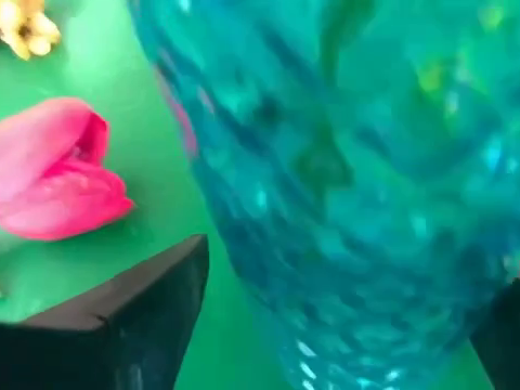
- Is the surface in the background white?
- No, it is green.
- What horizontal-and-vertical displacement aligns the gripper with the red tulip located at (43, 171)? Give it in m. Round it. Reply in plain English.
- Getting the TCP in line with the red tulip located at (43, 171) takes 0.09 meters to the left and 0.02 meters up.
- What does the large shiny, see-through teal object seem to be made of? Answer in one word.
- Glass
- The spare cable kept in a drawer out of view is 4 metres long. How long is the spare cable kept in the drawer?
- The spare cable is 4 metres long.
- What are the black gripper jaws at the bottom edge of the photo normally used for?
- They are used to grasp and hold objects.
